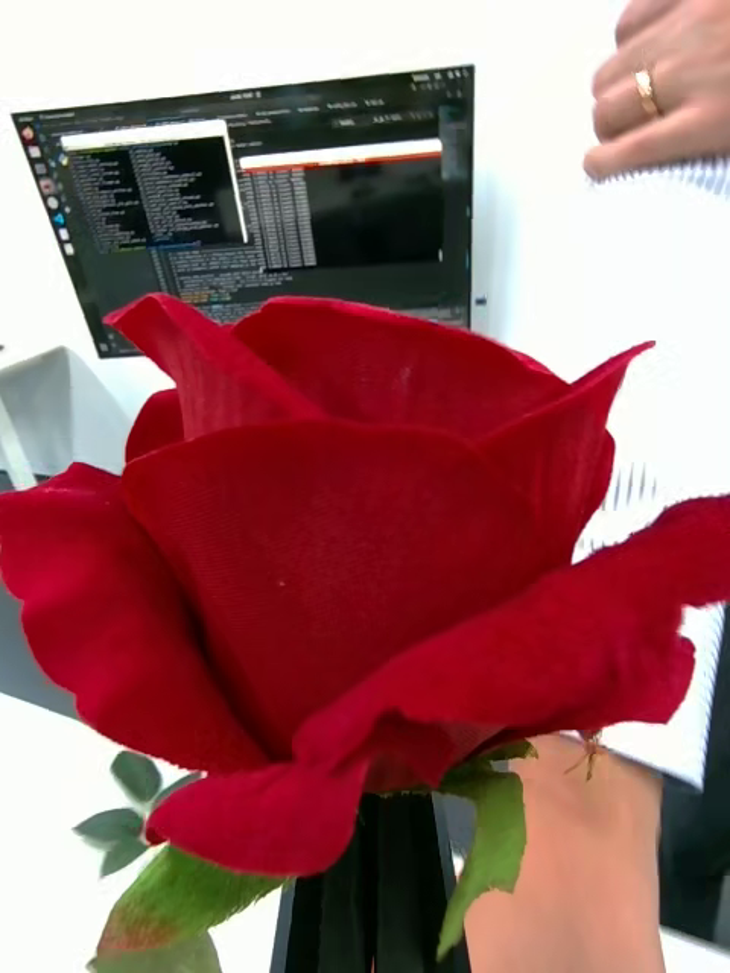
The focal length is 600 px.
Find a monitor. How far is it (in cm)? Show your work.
Pixel: (384, 190)
Edge pixels: (57, 238), (470, 195)
Size in the image = sqrt((470 - 57)**2 + (238 - 195)**2) = 415 px
Actual size ~ 107.5 cm
Depth = focal length * actual size / size in the image = 600 * 107.5 / 415 = 155.4 cm
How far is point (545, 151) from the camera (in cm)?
146.3
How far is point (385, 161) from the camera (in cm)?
141.7
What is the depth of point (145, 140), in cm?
140.1
